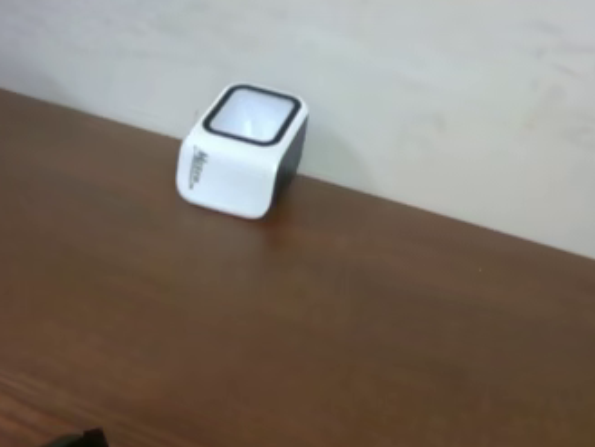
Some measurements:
Question: How far from the camera would you say the scanner at pixel column 245, row 152 is? Roughly is fine. Answer in a sentence.
Answer: The scanner at pixel column 245, row 152 appears at a camera distance of 538 millimetres.

Question: Which is more close to camera, the surface at column 199, row 13 or the surface at column 501, row 114? Answer in a sentence.
Answer: Between the surface at column 199, row 13 and the surface at column 501, row 114, the one more in the foreground is the surface at column 501, row 114.

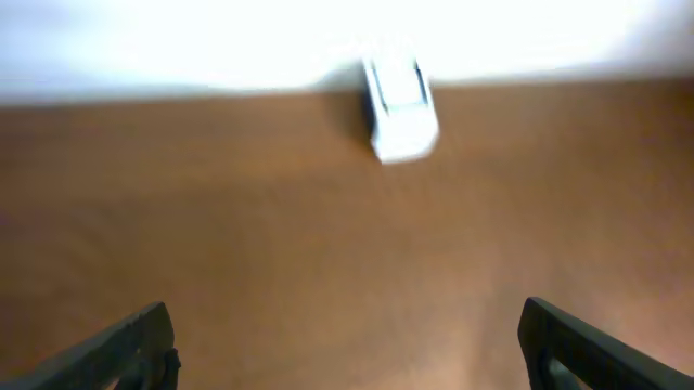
Question: How far from the camera would you say the scanner at pixel column 400, row 108 is? Roughly is fine. Answer in a sentence.
Answer: The scanner at pixel column 400, row 108 appears at a camera distance of 478 millimetres.

